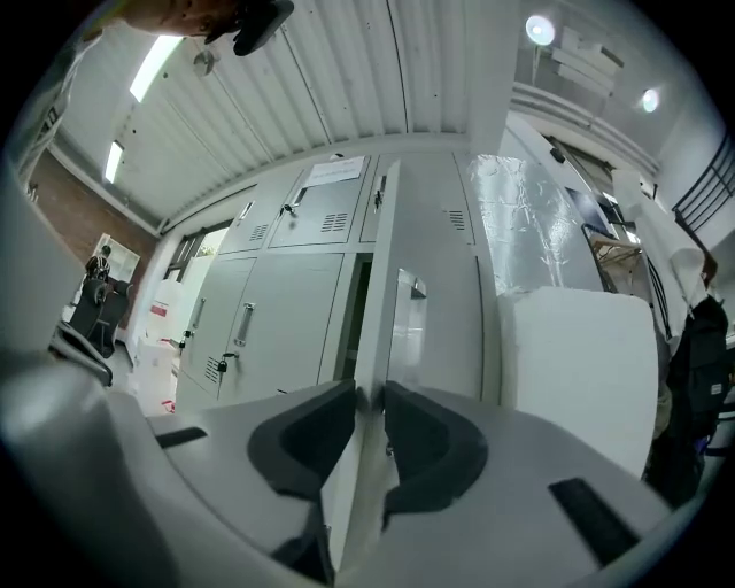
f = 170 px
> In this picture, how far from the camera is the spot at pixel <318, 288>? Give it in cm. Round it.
38 cm.
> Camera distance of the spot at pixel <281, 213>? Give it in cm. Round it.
Close to 52 cm.
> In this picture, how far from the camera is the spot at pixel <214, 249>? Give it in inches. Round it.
I'd estimate 80 in.
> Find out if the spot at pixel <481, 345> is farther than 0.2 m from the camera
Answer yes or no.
Yes
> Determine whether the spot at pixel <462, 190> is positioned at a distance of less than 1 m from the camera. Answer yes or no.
Yes
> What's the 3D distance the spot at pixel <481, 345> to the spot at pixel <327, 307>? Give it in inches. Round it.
~12 in
